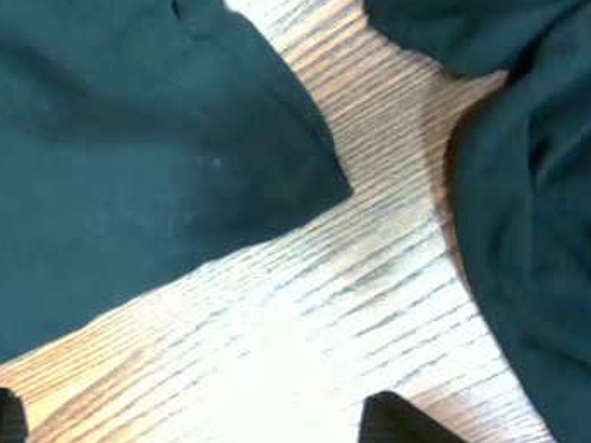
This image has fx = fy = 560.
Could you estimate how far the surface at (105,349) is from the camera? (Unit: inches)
roughly 9.7 in

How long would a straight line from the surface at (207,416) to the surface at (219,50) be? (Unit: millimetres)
roughly 166 mm

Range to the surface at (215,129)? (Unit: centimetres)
roughly 21.6 cm

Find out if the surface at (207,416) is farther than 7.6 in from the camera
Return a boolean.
true

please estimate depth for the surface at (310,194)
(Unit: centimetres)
roughly 22.7 cm

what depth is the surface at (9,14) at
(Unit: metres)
roughly 0.196 m

